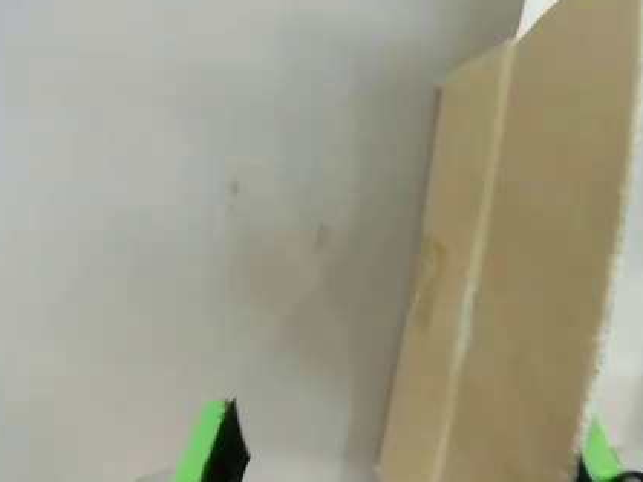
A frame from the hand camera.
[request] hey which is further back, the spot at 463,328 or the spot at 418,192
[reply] The spot at 418,192 sits farther back.
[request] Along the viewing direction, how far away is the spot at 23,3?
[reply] About 0.284 m.
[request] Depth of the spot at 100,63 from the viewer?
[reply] Somewhere near 0.294 m.
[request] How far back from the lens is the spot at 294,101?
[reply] Approximately 0.308 m.
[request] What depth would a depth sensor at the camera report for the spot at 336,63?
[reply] Depth: 0.308 m.
